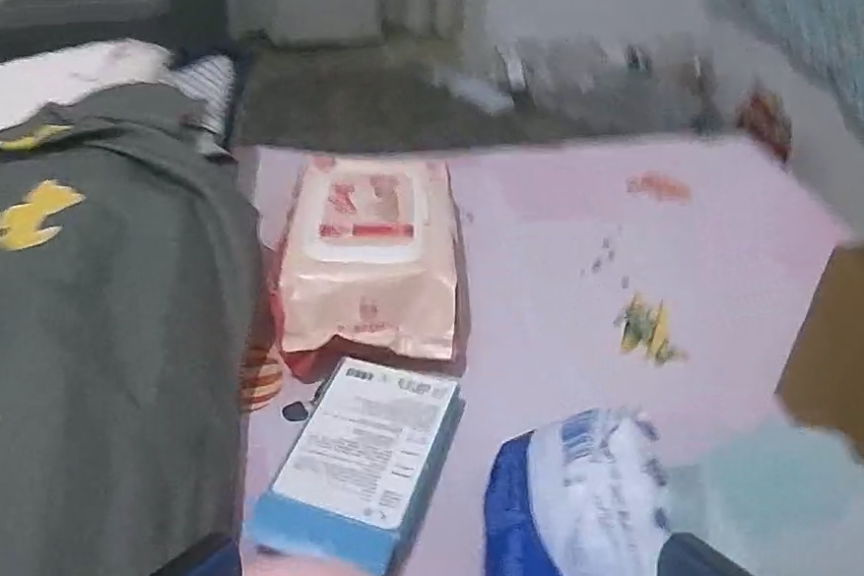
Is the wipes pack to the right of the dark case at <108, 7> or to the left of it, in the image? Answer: Right
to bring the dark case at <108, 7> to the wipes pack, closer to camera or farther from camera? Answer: Closer
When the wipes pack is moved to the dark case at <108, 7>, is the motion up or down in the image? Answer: Up
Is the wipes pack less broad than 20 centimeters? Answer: Yes
